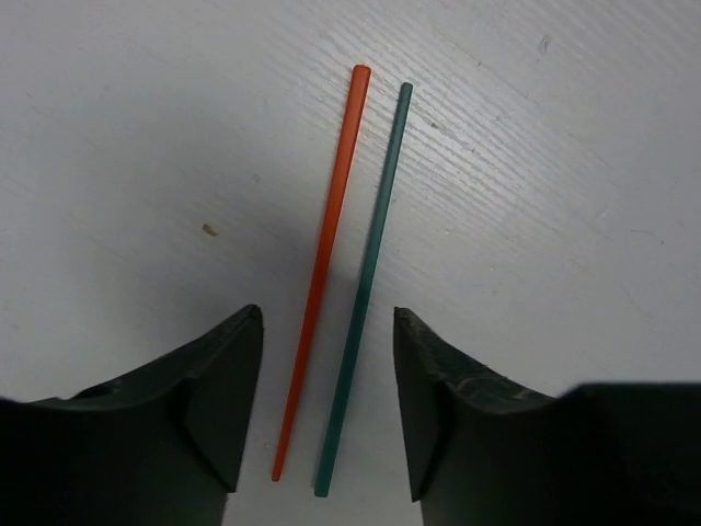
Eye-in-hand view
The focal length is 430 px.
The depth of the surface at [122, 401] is 0.068 m.
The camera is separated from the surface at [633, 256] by 0.185 m.
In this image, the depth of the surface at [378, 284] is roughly 0.186 m.
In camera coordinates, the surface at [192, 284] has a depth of 0.186 m.
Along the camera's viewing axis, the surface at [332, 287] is 0.186 m out.
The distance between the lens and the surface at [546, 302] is 0.189 m.
